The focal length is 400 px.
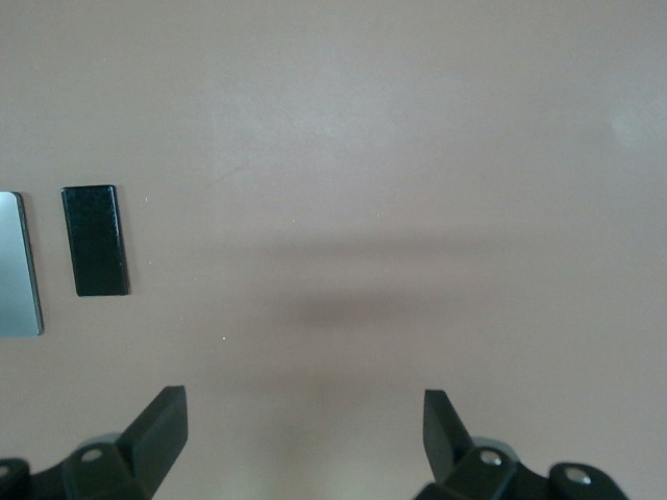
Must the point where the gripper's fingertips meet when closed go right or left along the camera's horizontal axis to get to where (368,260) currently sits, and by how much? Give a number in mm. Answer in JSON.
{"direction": "right", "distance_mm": 57}

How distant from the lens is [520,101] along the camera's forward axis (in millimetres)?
536

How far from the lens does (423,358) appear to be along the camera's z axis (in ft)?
1.978

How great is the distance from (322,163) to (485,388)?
41.5 cm

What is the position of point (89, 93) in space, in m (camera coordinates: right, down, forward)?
(-0.332, -0.213, 0.537)

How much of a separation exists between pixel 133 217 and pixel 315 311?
29.1 centimetres

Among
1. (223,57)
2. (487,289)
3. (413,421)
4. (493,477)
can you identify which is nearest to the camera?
(493,477)

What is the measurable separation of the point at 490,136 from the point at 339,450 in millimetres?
519

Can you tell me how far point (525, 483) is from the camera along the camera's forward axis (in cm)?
10.1

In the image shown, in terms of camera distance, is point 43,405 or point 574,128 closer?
point 574,128

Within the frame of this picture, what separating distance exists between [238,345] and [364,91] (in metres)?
0.403

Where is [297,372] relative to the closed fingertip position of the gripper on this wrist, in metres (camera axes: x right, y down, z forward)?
(-0.047, 0.122, 0.444)

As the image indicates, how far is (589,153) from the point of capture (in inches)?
21.57

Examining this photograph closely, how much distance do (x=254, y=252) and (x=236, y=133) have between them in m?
0.165

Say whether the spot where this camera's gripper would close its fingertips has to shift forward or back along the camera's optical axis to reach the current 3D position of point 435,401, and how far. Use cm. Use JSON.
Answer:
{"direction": "back", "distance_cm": 2.5}

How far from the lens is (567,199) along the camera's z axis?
1.834 ft

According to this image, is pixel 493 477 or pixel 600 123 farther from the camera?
pixel 600 123

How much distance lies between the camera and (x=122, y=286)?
583 mm

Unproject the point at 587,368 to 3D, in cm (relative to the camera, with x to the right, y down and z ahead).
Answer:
(38.0, 17.6, 60.4)

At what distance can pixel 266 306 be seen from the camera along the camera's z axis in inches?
23.20

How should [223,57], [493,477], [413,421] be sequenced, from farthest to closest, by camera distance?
1. [413,421]
2. [223,57]
3. [493,477]

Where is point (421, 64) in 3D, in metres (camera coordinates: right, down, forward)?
(0.112, -0.247, 0.529)

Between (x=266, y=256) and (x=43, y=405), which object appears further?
(x=43, y=405)

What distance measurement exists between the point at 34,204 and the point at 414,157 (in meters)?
0.537

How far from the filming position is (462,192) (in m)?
0.558

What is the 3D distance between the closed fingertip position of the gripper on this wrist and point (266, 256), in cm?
42.5

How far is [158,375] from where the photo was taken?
611 millimetres
